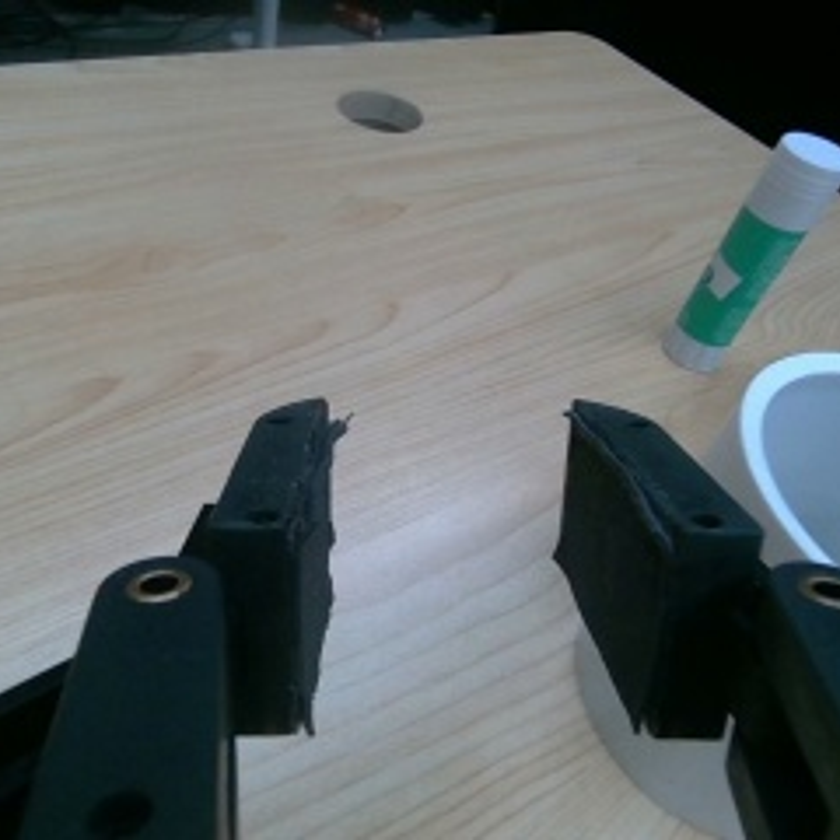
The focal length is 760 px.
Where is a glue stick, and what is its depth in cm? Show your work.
Location: (792, 190)
Endpoints: (682, 367), (823, 141)
Apparent size = sqrt((823 - 682)^2 + (367 - 141)^2) = 266 px
True size: about 9.8 cm
Depth = focal length * true size / apparent size = 760 * 9.8 / 266 = 28.0 cm
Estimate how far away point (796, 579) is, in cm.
6.9
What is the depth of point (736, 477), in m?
0.15
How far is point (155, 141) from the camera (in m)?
0.37
